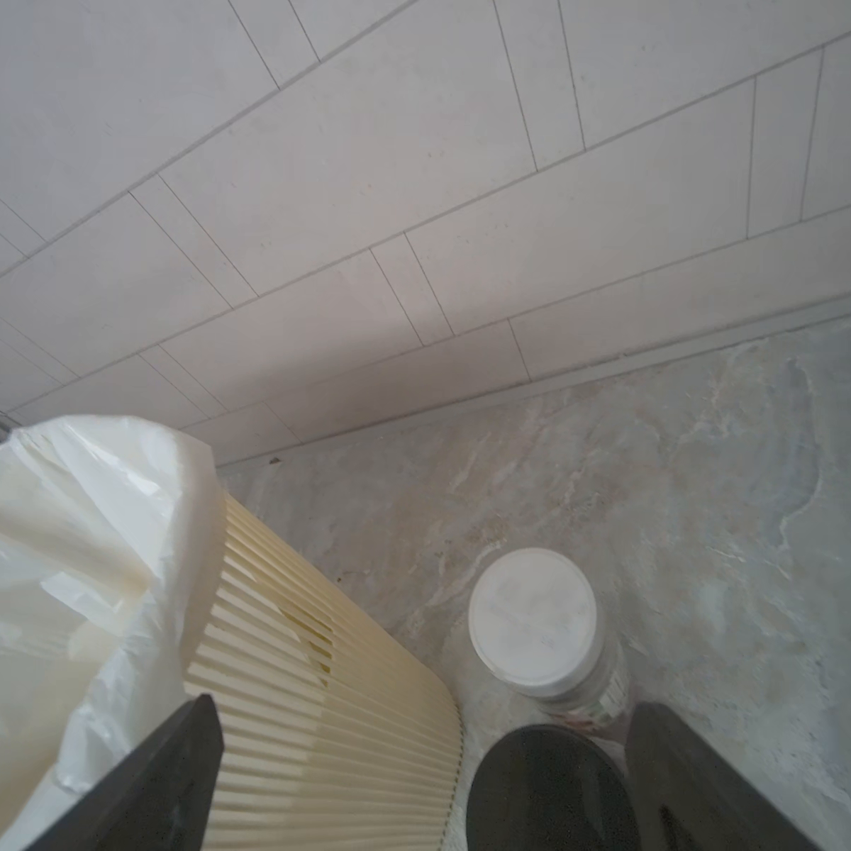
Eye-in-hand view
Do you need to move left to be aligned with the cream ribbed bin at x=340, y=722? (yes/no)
Yes.
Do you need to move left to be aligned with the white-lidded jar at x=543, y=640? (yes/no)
No.
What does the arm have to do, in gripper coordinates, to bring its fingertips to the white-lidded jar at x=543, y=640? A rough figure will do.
6 centimeters right, 8 centimeters down, 10 centimeters forward.
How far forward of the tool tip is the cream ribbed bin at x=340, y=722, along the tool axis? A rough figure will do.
Around 9 centimeters.
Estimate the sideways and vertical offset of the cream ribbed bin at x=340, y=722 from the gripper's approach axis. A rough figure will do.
4 centimeters left, 12 centimeters down.
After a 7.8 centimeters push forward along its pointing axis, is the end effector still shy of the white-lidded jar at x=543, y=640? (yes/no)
Yes.
